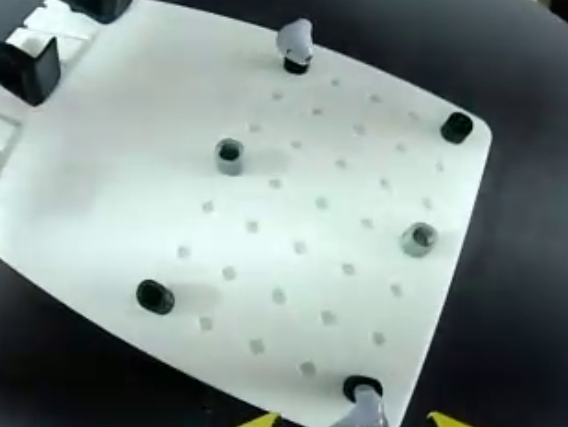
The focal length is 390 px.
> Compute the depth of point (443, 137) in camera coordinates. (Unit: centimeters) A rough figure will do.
17
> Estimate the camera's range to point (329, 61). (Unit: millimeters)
183
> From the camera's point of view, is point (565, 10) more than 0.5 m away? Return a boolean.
True
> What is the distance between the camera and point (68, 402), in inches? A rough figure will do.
5
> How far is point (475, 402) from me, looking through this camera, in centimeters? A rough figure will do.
13
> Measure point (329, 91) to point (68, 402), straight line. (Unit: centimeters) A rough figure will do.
17
